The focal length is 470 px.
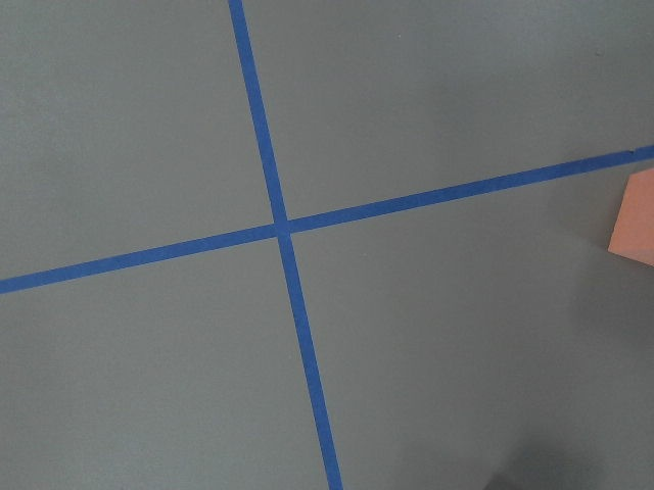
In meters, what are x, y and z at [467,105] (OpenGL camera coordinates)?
(0.105, 0.105, -0.353)

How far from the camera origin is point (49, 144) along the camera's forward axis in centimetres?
35.0

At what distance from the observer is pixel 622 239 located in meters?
0.338

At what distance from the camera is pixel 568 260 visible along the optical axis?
0.353m

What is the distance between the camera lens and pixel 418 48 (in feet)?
1.160

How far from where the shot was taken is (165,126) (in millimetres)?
351

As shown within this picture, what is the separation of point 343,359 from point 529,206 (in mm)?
179

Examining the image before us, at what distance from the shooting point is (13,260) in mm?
349

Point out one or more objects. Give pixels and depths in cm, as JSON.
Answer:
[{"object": "orange block", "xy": [636, 216], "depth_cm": 33.1}]

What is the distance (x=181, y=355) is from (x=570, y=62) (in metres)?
0.363

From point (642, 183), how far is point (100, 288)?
0.397 meters

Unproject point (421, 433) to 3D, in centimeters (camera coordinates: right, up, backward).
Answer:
(7.0, -13.8, -35.1)

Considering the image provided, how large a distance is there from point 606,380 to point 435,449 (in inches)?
5.39

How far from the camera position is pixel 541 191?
35.3cm

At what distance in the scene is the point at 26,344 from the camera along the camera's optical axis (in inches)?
13.73
